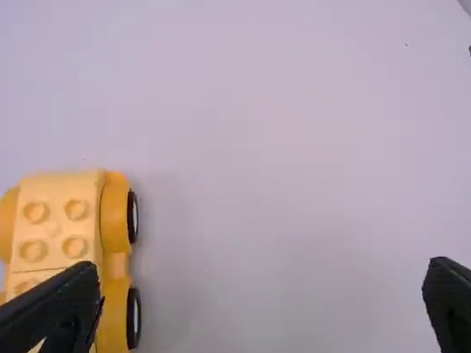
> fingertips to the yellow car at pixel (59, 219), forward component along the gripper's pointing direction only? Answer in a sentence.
In the pointing direction, the distance still to close between the jaws and the yellow car at pixel (59, 219) is 1.9 in.
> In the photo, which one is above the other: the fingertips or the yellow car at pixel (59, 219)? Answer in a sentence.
In the photo, the yellow car at pixel (59, 219) is above the fingertips.
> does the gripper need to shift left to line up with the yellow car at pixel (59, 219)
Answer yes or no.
yes
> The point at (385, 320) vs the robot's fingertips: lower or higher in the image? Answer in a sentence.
In the image, the point at (385, 320) appears lower than the robot's fingertips.
